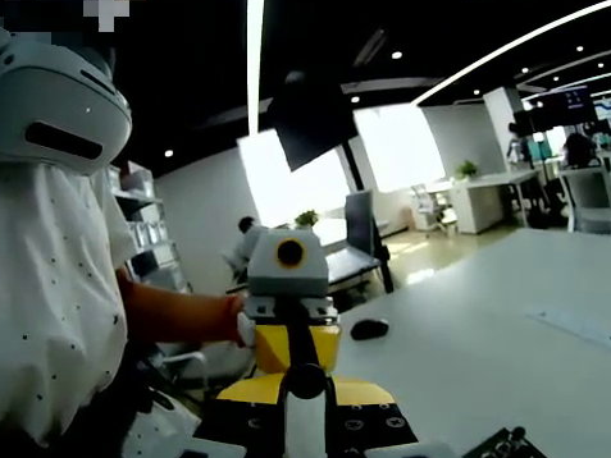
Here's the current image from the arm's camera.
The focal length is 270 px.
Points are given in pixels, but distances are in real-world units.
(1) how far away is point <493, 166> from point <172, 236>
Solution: 665.8 centimeters
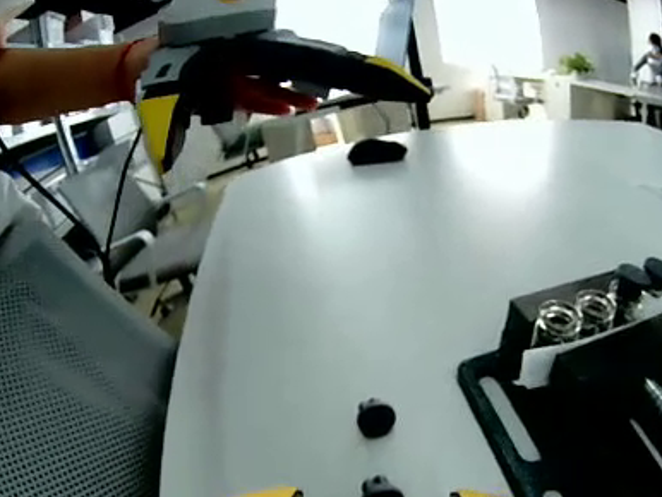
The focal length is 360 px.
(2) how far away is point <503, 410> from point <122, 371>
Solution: 23.9 centimeters
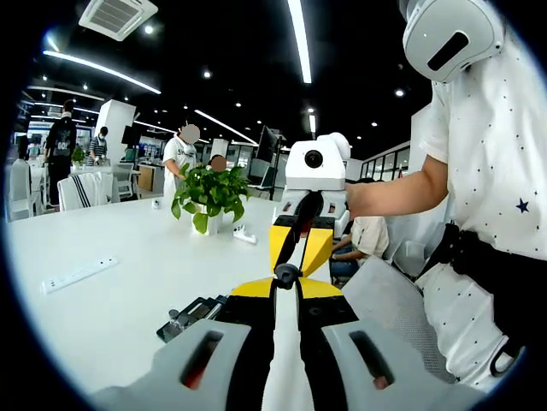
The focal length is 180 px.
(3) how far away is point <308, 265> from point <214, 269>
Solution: 41.7 centimeters
